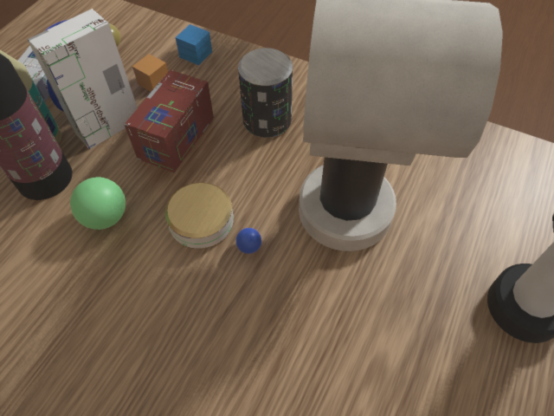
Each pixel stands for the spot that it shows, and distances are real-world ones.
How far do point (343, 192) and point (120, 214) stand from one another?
0.928 feet

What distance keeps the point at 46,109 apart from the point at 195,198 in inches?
10.17

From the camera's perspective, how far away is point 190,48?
800mm

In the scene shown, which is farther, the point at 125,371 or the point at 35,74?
the point at 35,74

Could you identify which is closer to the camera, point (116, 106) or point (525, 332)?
point (525, 332)

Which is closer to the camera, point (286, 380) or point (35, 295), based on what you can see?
point (286, 380)

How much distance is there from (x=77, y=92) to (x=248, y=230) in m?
0.292

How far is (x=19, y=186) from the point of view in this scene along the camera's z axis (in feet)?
2.129

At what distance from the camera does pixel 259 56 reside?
2.185 feet

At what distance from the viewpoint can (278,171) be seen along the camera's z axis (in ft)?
2.283

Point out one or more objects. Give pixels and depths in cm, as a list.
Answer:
- can (266, 92): 65.1 cm
- box (86, 75): 63.7 cm

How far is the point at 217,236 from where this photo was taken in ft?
2.013

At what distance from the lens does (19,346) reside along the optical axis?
559 millimetres

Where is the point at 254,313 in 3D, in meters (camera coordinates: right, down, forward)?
(-0.027, 0.125, 0.579)

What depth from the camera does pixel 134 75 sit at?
0.808 metres

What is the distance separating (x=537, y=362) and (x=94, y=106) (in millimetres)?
640

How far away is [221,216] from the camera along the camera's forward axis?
613 mm

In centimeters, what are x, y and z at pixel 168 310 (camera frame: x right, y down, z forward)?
(-12.9, 12.2, 58.1)
